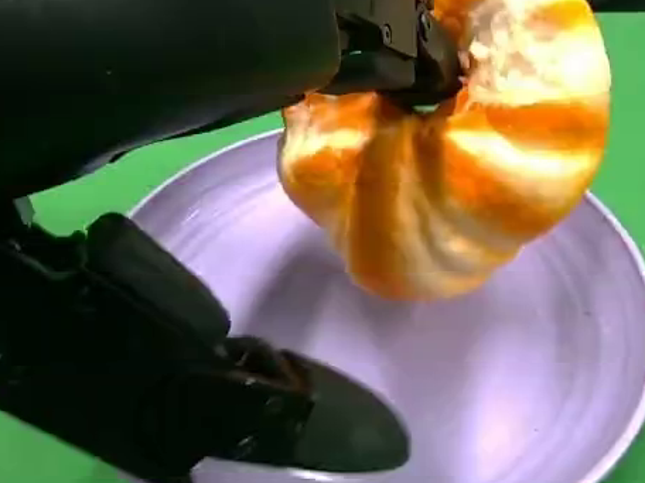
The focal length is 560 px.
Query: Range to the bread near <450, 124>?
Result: Its depth is about 14.4 cm.
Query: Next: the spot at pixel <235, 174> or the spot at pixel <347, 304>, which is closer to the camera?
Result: That's the spot at pixel <347, 304>.
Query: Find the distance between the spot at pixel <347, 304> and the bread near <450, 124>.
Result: The distance is about 9.0 cm.
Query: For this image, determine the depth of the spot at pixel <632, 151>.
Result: About 27.2 cm.
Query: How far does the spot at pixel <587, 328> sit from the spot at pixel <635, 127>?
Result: Somewhere around 15.3 cm.
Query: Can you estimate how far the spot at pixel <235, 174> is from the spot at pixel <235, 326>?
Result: I get 7.6 cm.
